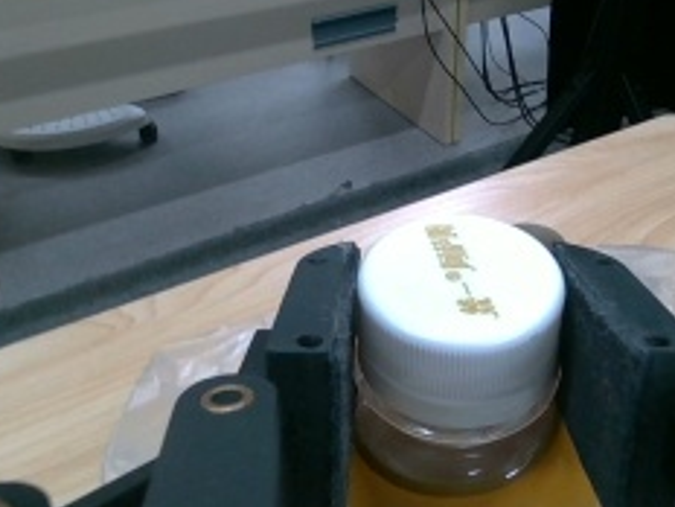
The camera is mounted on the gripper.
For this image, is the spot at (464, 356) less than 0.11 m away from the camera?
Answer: yes
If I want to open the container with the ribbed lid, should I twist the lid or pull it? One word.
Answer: Twist
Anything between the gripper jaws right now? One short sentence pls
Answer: The gripper is holding a clear container with a white ribbed lid.
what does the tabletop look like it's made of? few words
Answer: Light wood or wood-look laminate
